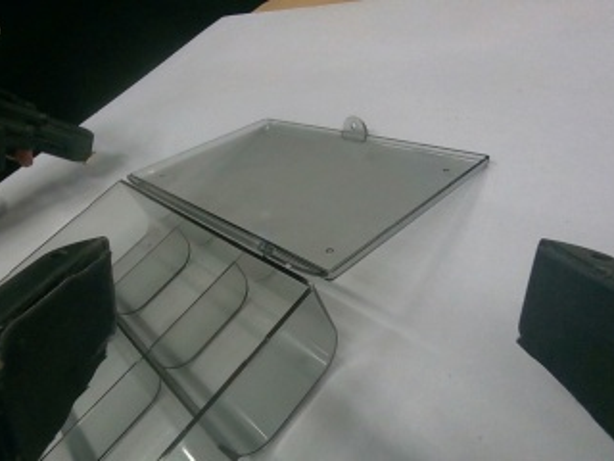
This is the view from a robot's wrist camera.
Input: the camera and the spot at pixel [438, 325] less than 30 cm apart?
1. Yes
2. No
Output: 1
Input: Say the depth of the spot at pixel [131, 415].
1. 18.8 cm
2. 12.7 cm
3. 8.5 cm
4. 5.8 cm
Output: 1
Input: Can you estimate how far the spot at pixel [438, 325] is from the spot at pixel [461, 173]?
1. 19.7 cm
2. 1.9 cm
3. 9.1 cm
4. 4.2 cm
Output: 3
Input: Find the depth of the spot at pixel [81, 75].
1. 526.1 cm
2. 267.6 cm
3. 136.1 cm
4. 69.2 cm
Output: 4
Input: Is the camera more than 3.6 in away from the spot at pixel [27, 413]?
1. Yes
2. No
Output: 2
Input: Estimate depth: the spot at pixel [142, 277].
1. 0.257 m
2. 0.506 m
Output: 1
